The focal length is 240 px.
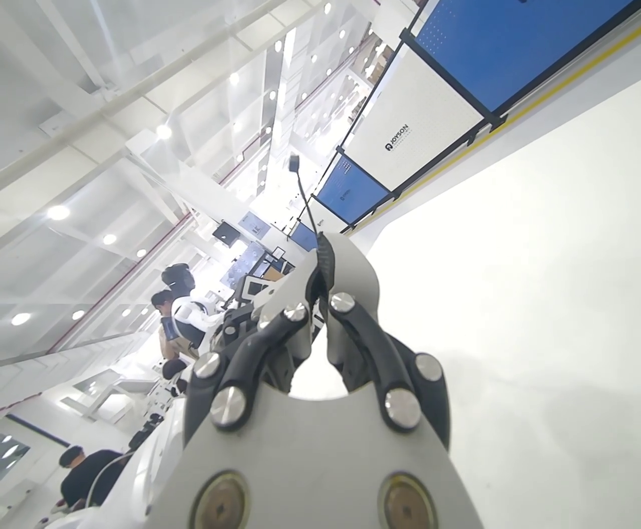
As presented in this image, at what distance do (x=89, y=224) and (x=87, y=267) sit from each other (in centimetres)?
155.7

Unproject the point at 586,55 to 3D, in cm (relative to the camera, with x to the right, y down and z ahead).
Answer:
(176.1, -133.0, 150.7)

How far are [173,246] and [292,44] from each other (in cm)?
717.9

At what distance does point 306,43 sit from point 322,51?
74.6 centimetres

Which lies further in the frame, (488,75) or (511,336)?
(488,75)

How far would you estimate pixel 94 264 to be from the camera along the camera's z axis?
644.8 cm

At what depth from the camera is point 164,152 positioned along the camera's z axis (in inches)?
207.45

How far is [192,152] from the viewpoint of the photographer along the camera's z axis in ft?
20.86

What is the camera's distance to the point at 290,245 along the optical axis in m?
5.73

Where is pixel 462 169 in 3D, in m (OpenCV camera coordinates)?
(1.247, -0.751, 2.033)

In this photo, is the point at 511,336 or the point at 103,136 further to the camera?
the point at 103,136

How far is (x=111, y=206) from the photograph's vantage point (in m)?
5.79

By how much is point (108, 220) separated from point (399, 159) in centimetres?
745.1

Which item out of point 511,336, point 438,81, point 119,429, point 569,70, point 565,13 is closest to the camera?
point 511,336

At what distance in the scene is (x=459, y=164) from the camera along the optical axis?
215.4 cm

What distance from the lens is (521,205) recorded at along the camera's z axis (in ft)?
0.96

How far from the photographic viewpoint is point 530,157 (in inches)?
13.31

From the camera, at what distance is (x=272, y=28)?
19.412ft

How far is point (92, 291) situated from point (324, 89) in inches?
385.47

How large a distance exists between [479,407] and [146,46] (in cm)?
781.3

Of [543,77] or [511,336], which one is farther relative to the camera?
[543,77]

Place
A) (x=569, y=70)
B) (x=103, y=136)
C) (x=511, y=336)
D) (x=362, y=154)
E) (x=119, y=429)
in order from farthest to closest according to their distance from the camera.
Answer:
(x=119, y=429) > (x=103, y=136) > (x=362, y=154) > (x=569, y=70) > (x=511, y=336)

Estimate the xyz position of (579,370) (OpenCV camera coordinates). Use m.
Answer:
(0.172, 0.080, 0.152)
